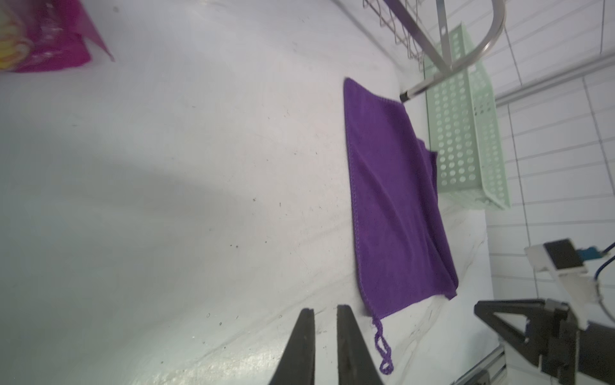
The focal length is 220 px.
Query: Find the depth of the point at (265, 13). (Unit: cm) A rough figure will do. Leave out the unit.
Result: 21
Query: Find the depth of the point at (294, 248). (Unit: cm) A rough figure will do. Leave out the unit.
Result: 20
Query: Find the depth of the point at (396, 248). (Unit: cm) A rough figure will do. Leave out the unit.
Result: 31
